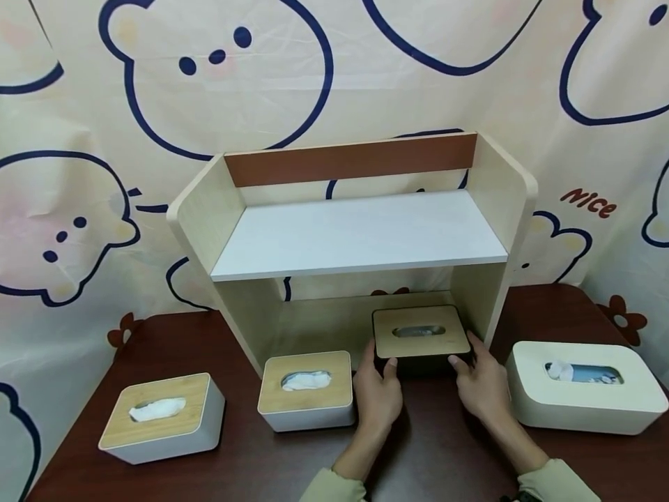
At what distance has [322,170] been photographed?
1.736 feet

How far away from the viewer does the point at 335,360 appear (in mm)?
536

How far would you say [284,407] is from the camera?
481 mm

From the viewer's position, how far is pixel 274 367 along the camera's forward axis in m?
0.538

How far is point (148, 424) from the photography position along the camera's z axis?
1.595ft

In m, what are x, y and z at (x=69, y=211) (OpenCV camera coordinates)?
(-0.433, -0.071, 0.573)

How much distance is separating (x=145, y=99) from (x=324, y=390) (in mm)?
514

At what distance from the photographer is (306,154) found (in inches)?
20.26

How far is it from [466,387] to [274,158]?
1.541 ft

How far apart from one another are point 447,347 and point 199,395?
1.296ft

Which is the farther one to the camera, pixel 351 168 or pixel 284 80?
pixel 351 168

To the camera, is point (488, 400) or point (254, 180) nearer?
point (488, 400)

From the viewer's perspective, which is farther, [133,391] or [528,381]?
[133,391]

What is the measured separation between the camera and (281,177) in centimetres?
53.9

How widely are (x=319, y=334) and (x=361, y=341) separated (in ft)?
0.295

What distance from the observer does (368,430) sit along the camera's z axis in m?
0.426

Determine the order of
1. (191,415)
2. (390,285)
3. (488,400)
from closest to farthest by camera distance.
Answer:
(488,400) → (191,415) → (390,285)

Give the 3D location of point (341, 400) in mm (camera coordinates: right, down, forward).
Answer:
(11, 239, 478)

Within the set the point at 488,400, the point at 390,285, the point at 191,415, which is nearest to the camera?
the point at 488,400

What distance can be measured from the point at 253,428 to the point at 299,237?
14.05 inches

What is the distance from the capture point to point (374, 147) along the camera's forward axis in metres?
0.502

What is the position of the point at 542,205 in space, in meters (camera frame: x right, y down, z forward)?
(0.380, -0.093, 0.586)

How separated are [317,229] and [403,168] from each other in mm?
173
